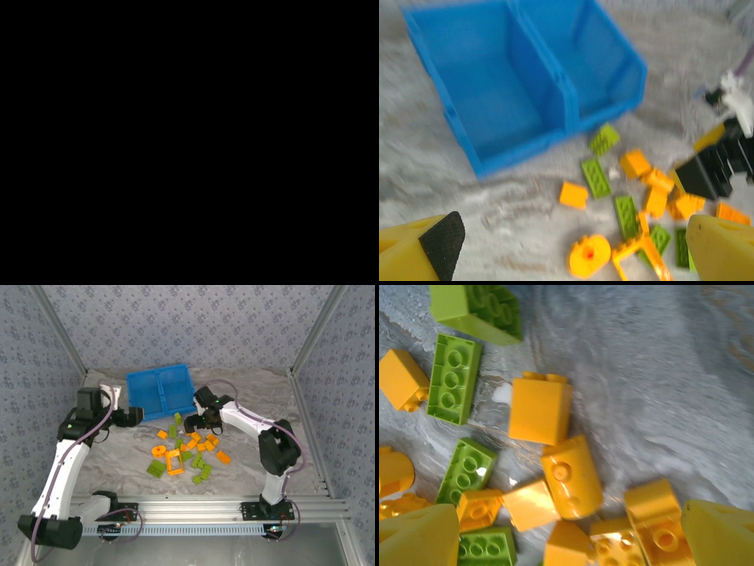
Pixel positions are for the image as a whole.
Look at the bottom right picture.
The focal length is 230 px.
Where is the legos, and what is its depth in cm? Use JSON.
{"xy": [540, 411], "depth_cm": 14.0}
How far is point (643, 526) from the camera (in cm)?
14.9
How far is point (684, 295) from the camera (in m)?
0.142
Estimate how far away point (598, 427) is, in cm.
16.5
